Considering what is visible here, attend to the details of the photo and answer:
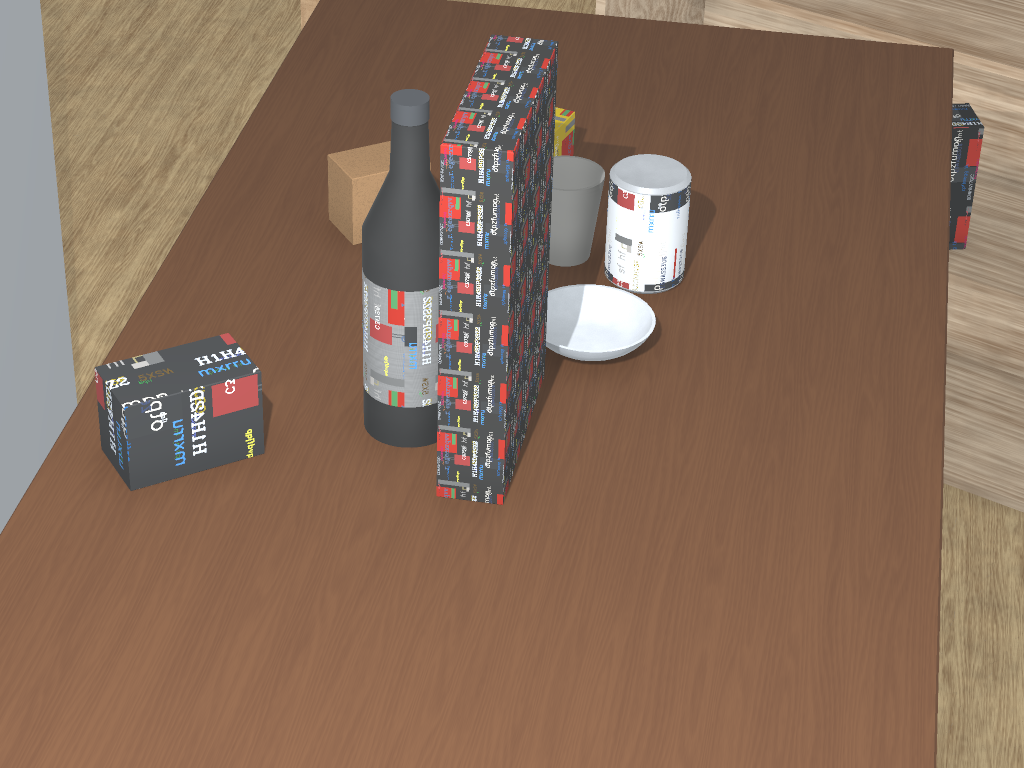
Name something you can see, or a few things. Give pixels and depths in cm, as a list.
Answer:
- bowl (596, 322): 206.0 cm

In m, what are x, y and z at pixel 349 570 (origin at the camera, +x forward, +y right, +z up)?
(1.755, -0.124, -0.143)

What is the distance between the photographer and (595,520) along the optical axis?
1.82 meters

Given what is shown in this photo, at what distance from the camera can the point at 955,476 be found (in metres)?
3.27

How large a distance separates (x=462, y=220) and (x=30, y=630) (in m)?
0.44

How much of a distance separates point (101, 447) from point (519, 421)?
34.3cm

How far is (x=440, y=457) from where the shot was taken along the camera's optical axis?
181.6 cm

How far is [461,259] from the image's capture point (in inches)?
67.49

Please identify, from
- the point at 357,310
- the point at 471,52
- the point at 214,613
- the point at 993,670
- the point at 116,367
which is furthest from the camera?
the point at 993,670

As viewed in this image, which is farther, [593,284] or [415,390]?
[593,284]

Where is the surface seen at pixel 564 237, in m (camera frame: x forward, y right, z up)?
(2.127, 0.049, 0.136)

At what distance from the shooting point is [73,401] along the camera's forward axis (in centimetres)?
305.7

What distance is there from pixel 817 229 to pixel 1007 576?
104.4cm

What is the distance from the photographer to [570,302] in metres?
2.07

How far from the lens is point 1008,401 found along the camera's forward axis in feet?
11.28

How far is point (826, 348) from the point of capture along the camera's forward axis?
2.04 m

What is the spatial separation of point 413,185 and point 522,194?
0.10 metres

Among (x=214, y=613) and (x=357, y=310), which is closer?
(x=214, y=613)
